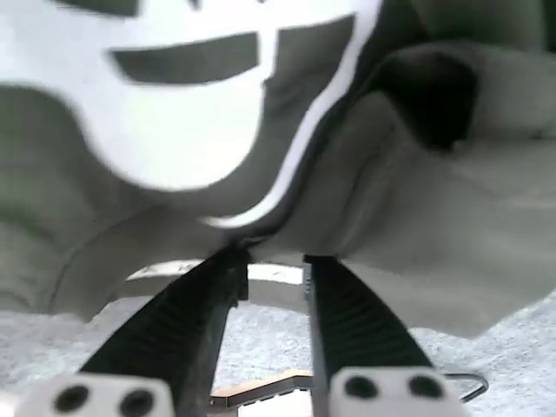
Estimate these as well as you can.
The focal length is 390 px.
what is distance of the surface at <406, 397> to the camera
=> Around 7.3 centimetres.
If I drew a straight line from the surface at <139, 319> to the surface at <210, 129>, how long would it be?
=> Around 5.0 centimetres.
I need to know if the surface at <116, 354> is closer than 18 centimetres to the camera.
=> Yes.
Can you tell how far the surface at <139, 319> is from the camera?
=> Around 9.8 centimetres.
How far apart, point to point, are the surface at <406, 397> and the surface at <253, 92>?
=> Around 7.0 centimetres.
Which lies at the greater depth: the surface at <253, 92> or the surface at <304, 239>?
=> The surface at <304, 239>.
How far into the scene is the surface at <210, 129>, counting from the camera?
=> Around 9.8 centimetres.
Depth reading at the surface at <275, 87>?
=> Around 9.1 centimetres.
